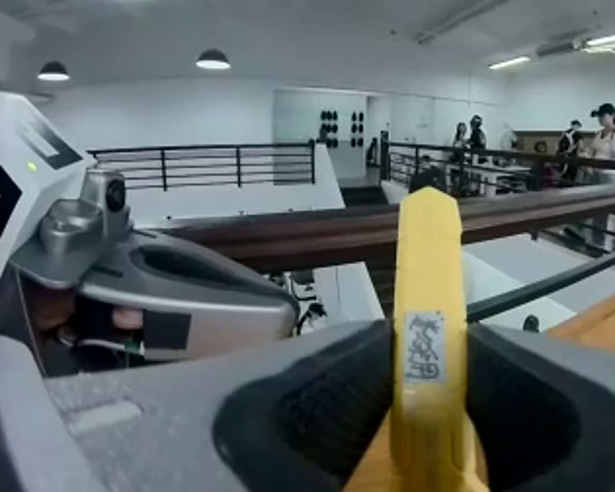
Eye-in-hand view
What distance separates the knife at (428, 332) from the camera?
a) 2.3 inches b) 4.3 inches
b) 4.3 inches
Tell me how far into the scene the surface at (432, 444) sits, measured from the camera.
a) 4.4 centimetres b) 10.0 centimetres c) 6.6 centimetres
b) 10.0 centimetres
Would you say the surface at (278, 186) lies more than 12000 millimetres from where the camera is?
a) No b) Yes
a) No
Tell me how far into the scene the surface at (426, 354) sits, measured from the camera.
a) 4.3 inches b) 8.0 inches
a) 4.3 inches
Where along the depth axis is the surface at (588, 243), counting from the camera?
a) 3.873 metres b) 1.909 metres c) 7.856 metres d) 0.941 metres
b) 1.909 metres
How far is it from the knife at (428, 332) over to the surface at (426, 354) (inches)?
0.3 inches.
